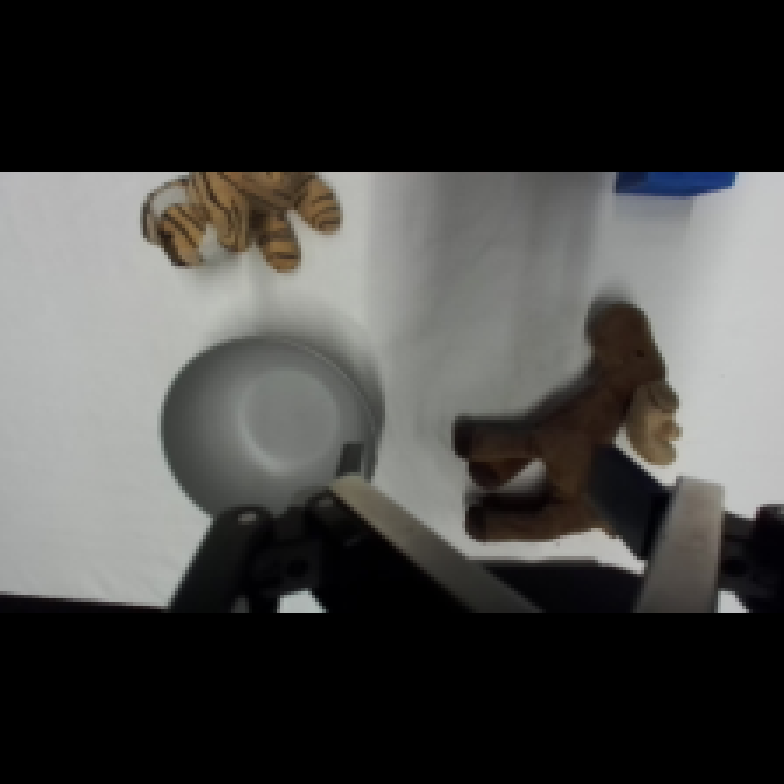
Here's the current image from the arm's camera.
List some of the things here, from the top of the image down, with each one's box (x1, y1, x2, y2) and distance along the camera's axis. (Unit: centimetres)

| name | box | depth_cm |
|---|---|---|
| tiger plush toy | [144, 172, 343, 273] | 29.9 |
| brown moose plush toy | [455, 304, 679, 542] | 32.8 |
| gray bowl | [161, 340, 378, 514] | 39.2 |

